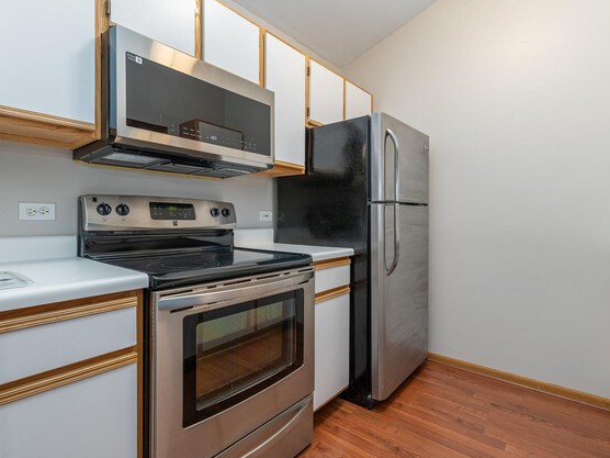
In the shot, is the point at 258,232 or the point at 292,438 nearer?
the point at 292,438

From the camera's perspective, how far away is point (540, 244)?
2.22 m

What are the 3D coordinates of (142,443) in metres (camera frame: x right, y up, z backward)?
(-0.51, -0.67, -1.05)

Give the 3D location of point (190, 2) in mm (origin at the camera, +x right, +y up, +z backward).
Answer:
(-503, 986, -1481)

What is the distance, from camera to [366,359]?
6.48 feet

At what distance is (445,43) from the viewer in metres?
2.57

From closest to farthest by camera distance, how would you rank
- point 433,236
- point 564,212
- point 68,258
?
point 68,258 < point 564,212 < point 433,236

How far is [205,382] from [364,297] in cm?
106

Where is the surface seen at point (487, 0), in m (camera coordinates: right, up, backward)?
(1.24, 1.55, -2.40)

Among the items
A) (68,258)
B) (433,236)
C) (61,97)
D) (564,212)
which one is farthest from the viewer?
(433,236)

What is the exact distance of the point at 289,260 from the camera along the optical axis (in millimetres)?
1486

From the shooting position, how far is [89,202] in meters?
1.41

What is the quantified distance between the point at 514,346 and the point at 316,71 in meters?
2.21

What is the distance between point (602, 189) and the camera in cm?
203

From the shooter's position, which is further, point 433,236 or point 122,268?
point 433,236

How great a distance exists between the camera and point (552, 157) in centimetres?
218

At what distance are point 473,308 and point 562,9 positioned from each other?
194cm

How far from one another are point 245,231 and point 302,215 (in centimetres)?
39

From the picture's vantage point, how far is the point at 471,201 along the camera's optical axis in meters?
2.47

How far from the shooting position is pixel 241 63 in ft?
5.62

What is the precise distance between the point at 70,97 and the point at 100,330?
802 mm

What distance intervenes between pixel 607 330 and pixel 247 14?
9.72 ft
